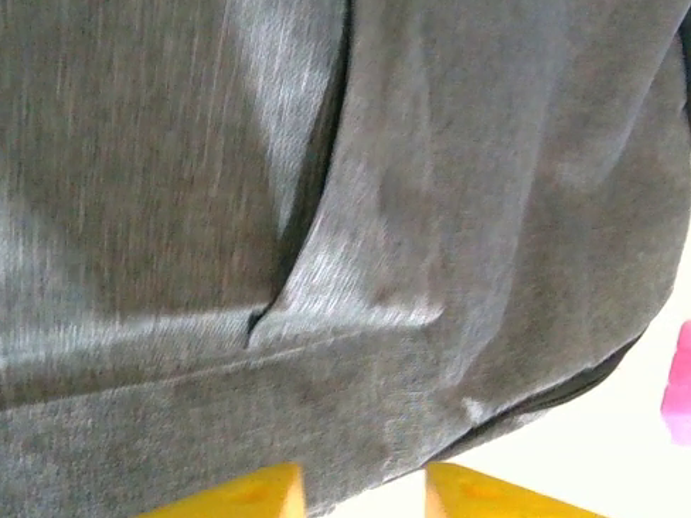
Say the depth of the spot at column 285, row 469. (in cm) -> 8.7 cm
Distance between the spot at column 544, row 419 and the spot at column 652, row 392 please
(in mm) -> 132 mm
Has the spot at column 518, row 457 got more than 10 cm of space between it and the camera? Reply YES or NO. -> YES
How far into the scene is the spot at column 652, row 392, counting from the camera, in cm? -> 33.8 cm
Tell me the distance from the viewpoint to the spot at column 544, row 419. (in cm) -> 25.2 cm
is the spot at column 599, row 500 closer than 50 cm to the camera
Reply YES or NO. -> YES
